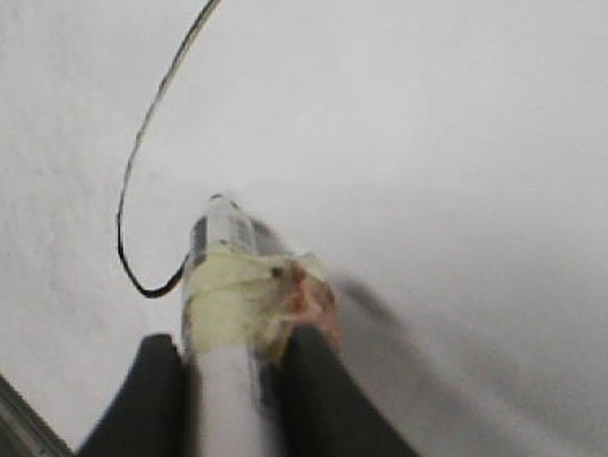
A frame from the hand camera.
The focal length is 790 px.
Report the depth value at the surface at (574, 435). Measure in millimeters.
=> 161
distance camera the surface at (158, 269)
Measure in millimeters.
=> 227
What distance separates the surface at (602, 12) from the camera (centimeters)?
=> 14.1
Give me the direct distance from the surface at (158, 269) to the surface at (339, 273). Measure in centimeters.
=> 6.4
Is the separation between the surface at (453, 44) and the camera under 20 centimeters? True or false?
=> true
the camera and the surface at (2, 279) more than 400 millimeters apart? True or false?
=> false
